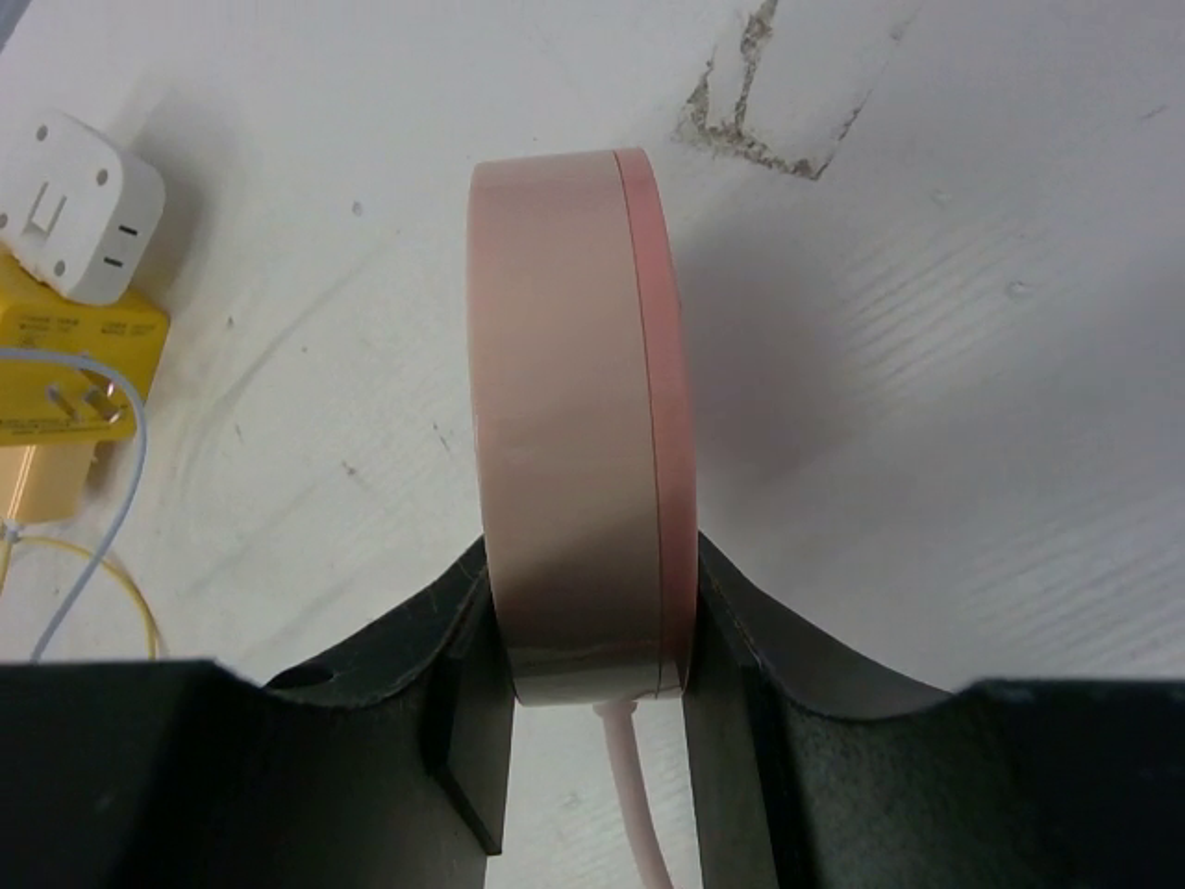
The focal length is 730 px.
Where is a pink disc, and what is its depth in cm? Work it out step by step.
Location: (565, 408)
Edges: (483, 530), (695, 514)
Span in pixels = √((695 − 483)² + (530 − 514)²) = 213 px
Actual span ≈ 2.7 cm
Depth = focal length × actual span ÷ span in pixels = 730 × 2.7 ÷ 213 = 9.3 cm
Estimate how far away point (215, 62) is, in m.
0.270
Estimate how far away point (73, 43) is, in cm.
30.4
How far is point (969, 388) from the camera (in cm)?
17.4
